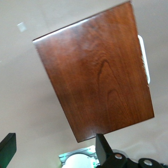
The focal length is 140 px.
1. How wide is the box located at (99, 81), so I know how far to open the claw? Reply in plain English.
Side to side, the width of the box located at (99, 81) is about 25.2 cm.
